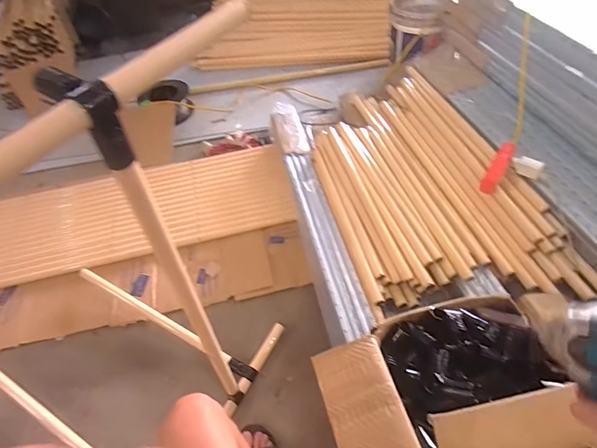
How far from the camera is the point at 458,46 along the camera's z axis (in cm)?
143.8

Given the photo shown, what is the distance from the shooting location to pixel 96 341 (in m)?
1.101

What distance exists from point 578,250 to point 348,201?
0.580m

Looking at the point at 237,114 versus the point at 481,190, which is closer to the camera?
the point at 481,190

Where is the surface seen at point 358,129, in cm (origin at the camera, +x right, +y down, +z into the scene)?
(19.9, -31.6, 131.8)

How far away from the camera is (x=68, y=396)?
1079mm

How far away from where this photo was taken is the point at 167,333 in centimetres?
112.6

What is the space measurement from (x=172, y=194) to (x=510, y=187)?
1047mm

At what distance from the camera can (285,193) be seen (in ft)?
4.794

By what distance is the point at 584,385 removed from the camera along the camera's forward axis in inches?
12.47

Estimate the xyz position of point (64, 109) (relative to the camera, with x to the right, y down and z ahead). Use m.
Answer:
(-0.198, -0.097, 0.319)

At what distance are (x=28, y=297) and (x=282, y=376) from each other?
855 mm

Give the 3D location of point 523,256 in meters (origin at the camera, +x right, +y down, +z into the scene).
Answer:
(0.560, 0.081, 1.005)

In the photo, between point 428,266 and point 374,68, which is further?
point 374,68

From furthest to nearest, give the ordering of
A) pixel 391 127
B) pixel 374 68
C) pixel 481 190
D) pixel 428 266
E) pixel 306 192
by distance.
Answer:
pixel 374 68
pixel 391 127
pixel 306 192
pixel 481 190
pixel 428 266

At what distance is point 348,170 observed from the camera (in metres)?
1.240

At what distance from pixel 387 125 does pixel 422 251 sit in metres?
0.559

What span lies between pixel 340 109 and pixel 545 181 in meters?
0.809

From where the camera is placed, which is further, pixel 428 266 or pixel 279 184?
pixel 279 184

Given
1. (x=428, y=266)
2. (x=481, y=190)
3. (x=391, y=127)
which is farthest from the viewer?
(x=391, y=127)

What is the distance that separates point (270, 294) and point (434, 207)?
21.20 inches

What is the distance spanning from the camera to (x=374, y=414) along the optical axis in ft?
2.266

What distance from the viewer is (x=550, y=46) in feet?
3.592
